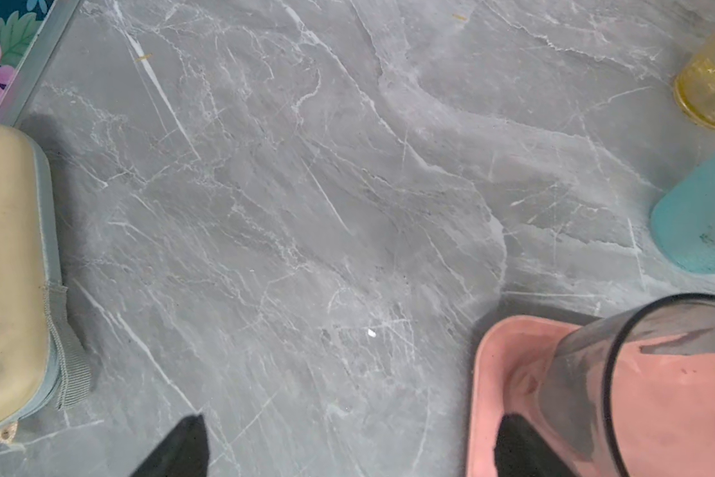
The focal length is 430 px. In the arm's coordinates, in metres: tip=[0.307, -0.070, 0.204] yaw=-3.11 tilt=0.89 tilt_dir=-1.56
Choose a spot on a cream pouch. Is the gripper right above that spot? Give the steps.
Cream pouch: pixel (2, 356)
Going straight down, the gripper lands at: (343, 416)
Offset right in the image ≈ -0.190 m
Offset up in the image ≈ 0.030 m
Image right, in the arm's axes = (cos(yaw), sin(yaw)) = (cos(-3.11), sin(-3.11)) = (-1.000, -0.032)
Image up, in the arm's axes = (-sin(yaw), cos(yaw)) = (0.032, -1.000)
Move = offset right × image right + offset up × image up = -0.190 × (-1.000, -0.032) + 0.030 × (0.032, -1.000) = (0.191, -0.024) m
New position = tip + move = (0.307, -0.070) + (0.191, -0.024) = (0.498, -0.094) m
Distance to move = √(0.191² + (-0.024)²) = 0.193 m
Lined up (within 0.02 m)? 0.193 ≥ 0.02, so no
